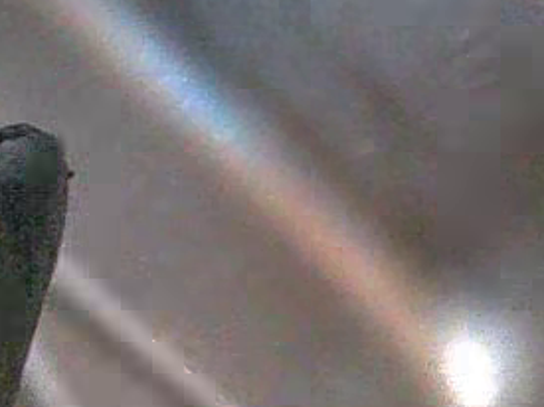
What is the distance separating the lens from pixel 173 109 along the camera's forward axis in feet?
0.976

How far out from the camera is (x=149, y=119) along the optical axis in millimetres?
296

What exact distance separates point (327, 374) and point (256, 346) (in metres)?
0.029

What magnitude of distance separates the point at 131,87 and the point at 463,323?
0.149m

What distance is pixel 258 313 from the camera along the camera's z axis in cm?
29.1

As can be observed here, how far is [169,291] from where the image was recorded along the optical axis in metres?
0.276

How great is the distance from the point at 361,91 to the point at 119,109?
0.297ft

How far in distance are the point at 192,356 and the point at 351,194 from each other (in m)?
0.083

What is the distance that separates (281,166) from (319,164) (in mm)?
14

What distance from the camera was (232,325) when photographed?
0.283 metres

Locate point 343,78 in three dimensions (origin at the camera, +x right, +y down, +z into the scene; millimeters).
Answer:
(24, -44, 272)

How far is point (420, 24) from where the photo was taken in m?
0.247

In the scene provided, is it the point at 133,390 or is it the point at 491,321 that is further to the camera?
the point at 491,321

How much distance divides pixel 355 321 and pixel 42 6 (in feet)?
0.546

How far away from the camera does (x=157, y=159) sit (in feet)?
0.965

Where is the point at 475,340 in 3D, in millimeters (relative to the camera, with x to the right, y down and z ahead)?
(72, 48, 292)

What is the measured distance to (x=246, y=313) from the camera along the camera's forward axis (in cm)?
28.8

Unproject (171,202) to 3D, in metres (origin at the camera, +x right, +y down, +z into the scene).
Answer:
(-0.038, -0.001, 0.291)

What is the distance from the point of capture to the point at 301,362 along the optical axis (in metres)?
0.290
